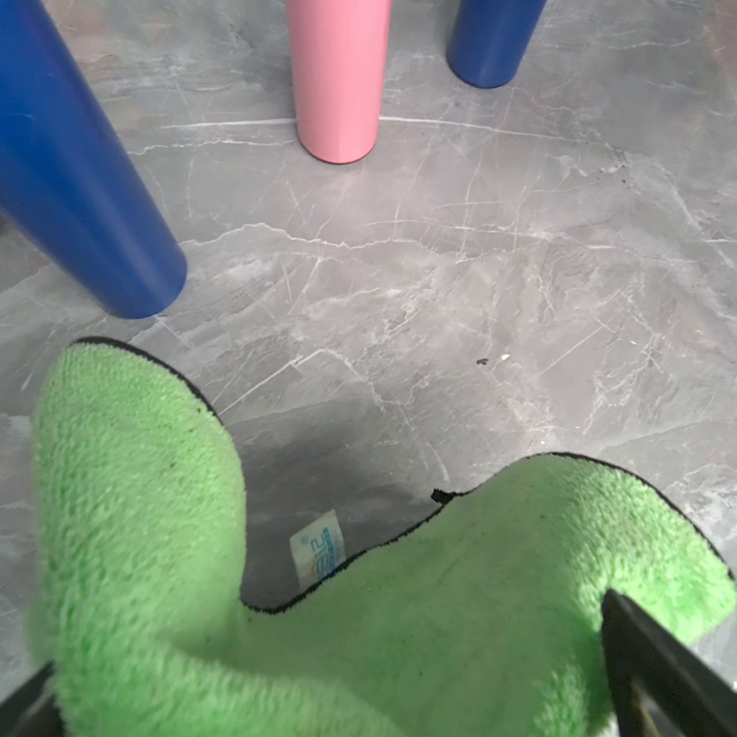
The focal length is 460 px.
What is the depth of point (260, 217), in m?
0.346
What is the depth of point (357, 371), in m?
0.316
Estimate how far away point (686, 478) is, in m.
0.313
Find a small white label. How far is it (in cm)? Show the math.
Pixel: (318, 543)
Edges: (295, 563), (342, 535)
Size in pixels = √((342 - 295)² + (563 - 535)²) = 55 px
Physical size ≈ 3.1 cm
Distance = focal length × physical size / size in pixels = 460 × 3.1 / 55 = 25.9 cm
